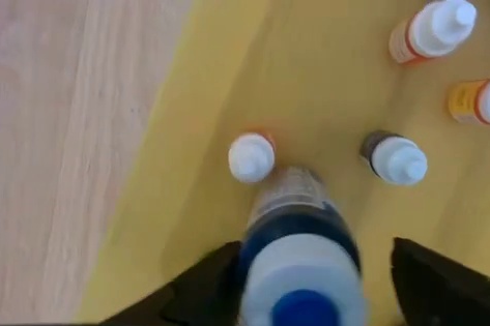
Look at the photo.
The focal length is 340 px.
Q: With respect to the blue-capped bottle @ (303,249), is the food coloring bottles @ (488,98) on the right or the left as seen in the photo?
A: right
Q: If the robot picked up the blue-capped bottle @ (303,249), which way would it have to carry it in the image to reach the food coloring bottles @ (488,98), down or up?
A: up
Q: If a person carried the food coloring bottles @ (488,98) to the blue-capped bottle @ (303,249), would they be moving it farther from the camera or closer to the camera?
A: closer
